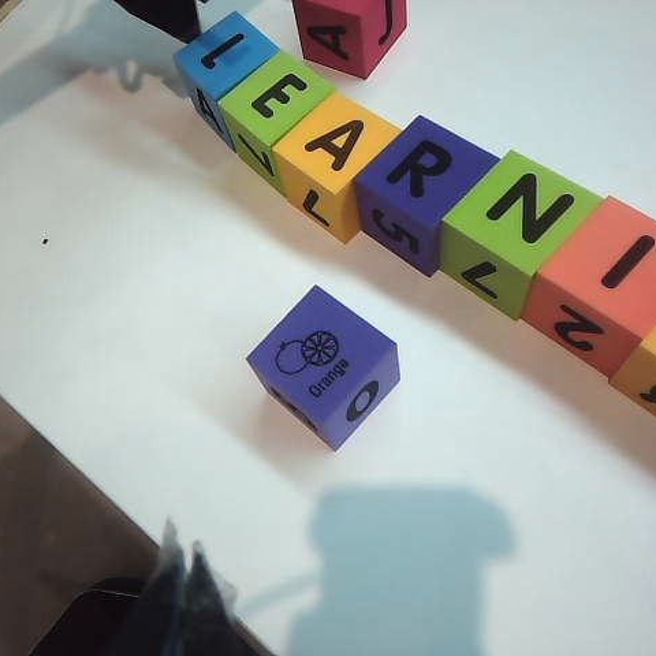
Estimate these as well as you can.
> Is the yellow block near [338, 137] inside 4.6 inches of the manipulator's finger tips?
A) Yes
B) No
B)
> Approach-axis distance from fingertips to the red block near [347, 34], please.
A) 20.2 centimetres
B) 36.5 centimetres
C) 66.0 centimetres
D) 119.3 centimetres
B)
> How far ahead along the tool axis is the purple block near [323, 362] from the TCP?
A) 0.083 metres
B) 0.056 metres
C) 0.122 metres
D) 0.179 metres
D)
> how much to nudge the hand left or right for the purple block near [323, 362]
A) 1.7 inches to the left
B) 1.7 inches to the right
B)
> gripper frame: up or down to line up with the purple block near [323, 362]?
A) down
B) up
A)
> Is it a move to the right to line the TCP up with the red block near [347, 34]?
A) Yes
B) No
A)
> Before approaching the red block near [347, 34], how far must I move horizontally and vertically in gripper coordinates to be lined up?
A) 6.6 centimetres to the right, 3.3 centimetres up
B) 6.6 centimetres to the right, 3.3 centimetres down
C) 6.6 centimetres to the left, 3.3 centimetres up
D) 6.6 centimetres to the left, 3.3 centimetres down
A)
